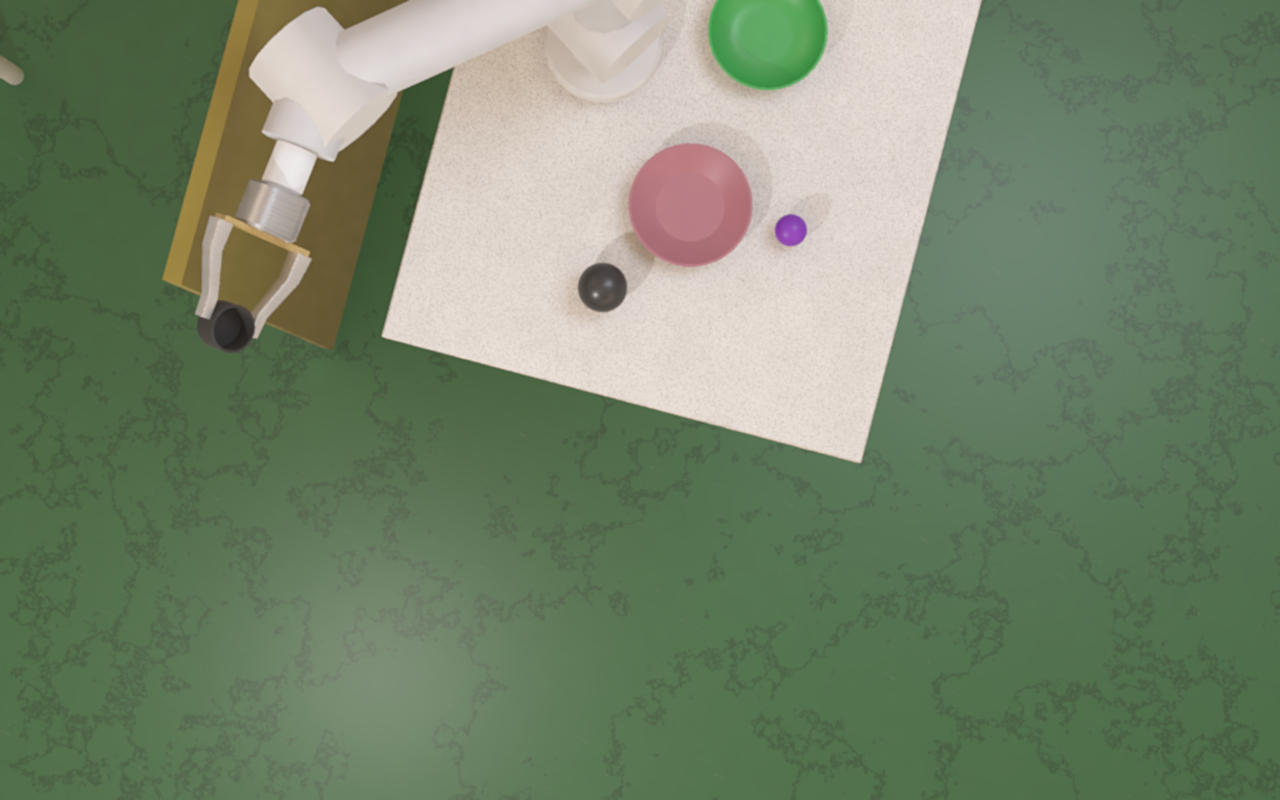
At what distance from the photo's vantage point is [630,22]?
2353 millimetres

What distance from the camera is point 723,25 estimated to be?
2.579 m

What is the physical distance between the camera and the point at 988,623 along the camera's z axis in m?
3.455

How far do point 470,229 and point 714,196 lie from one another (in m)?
0.281

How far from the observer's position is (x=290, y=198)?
2266 mm

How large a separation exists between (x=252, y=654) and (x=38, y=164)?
82.3 centimetres

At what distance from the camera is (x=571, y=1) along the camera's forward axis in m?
2.222

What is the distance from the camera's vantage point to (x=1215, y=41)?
3488mm

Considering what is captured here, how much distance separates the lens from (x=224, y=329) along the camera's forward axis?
228.9cm

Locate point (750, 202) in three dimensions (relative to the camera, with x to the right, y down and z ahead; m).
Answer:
(0.125, -0.223, 2.559)

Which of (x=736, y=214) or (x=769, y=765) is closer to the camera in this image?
(x=736, y=214)

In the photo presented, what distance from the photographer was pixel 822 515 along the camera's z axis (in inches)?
136.27

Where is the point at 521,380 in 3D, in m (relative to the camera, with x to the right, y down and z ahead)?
(-0.182, -0.030, 3.470)

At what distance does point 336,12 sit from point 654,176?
0.496m

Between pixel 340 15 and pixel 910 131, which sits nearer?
pixel 910 131

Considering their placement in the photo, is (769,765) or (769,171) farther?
(769,765)

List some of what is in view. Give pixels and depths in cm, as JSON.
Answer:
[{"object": "bowl", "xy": [767, 40], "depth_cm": 258.6}]

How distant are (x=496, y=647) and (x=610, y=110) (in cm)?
113.6
